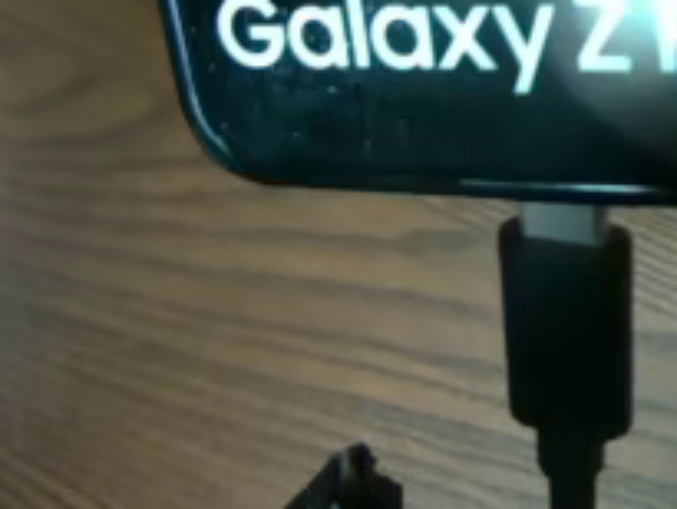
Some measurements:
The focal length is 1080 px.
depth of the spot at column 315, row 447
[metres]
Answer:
0.338
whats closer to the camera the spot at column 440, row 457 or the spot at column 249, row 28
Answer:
spot at column 249, row 28
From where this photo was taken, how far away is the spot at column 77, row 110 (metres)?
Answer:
0.379
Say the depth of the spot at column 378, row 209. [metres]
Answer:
0.331
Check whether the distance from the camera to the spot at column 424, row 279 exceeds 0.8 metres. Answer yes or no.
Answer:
no
